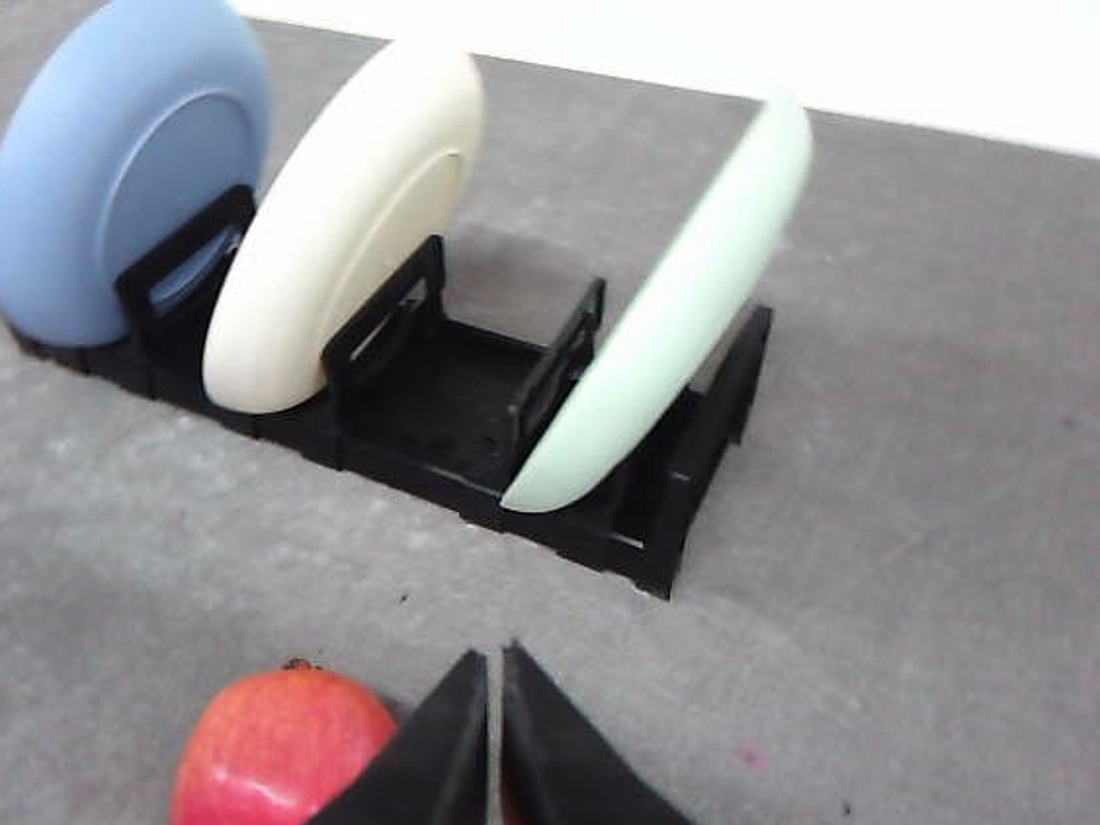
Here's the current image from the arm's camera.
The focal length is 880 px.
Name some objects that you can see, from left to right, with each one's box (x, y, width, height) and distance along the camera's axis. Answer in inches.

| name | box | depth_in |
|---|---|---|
| black dish rack | [12, 186, 760, 412] | 18.5 |
| cream plate | [203, 41, 280, 373] | 13.1 |
| mint green plate | [500, 98, 313, 414] | 10.8 |

